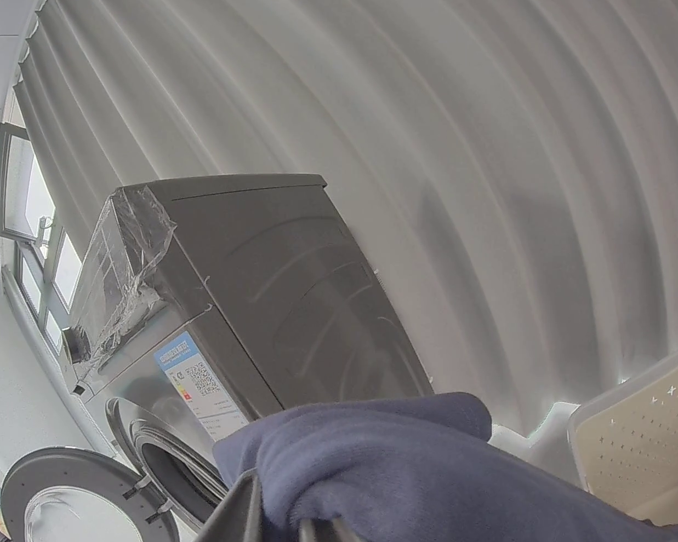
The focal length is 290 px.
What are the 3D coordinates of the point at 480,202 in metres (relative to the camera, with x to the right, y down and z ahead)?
(0.313, -0.156, 0.622)

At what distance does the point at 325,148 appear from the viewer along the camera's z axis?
677 mm

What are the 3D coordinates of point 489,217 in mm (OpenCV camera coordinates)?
(338, -126, 628)

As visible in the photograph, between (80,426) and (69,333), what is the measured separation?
413.7cm

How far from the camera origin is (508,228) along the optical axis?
644mm

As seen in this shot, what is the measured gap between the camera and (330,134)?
68.2 cm

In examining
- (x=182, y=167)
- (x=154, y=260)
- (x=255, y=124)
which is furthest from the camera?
(x=182, y=167)

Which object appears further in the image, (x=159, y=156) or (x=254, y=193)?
(x=159, y=156)

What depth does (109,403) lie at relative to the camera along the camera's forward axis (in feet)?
1.065

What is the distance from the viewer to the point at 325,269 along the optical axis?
0.378 m

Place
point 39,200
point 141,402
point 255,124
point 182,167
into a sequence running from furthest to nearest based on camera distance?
1. point 39,200
2. point 182,167
3. point 255,124
4. point 141,402

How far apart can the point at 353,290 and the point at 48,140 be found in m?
1.763

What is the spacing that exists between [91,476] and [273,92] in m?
0.978

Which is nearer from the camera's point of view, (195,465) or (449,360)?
(195,465)

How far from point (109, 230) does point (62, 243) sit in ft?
8.325

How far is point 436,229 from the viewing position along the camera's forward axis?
64.5 cm

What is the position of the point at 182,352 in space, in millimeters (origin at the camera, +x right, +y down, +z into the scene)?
(-120, 61, 190)

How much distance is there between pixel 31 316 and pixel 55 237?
192.5 centimetres

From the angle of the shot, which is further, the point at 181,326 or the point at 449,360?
the point at 449,360

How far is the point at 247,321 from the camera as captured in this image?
0.223 meters

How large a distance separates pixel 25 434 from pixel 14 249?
7.962ft

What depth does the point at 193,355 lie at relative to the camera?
0.609 ft

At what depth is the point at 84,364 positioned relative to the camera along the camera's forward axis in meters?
0.283
